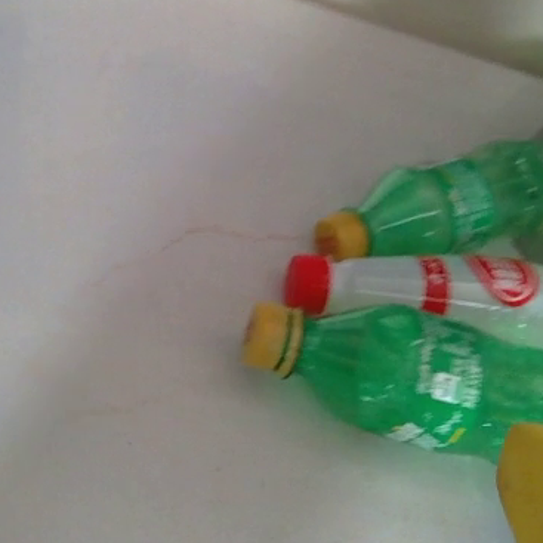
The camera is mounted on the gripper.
In a Cartesian frame with y pointing up over the image, would subtracting the y of the red cap at (308, 271) from the y of the green bottle at (410, 375) give a positive or negative number? Format: JSON
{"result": "negative"}

If the arm must stay on the far side of the red cap at (308, 271) from the green bottle at (410, 375), which side of the red cap at (308, 271) should it be on, left or right? Format: JSON
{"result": "left"}

Which side of the green bottle at (410, 375), right or left in the camera view, faces away from the red cap at (308, 271)? Format: JSON
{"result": "right"}

